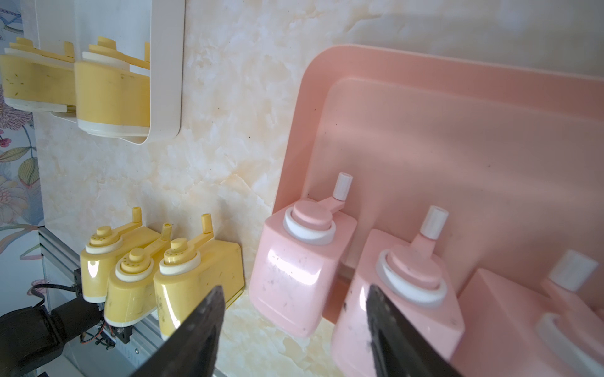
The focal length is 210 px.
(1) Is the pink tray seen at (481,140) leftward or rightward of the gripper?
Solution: right
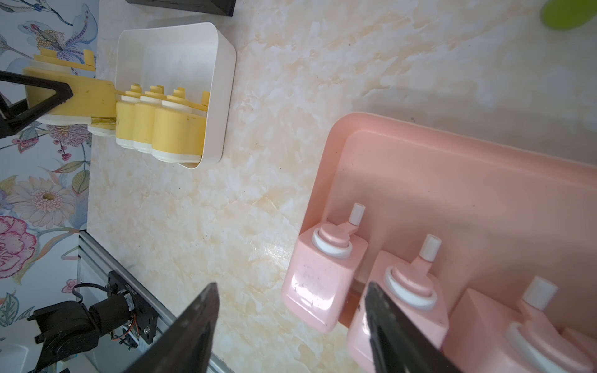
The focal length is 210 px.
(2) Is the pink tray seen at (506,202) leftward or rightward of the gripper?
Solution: right
